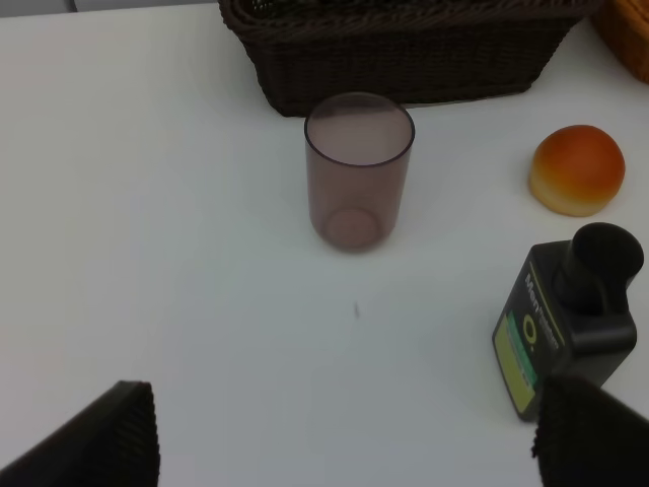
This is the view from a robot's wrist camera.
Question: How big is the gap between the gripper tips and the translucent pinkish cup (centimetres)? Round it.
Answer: 24 centimetres

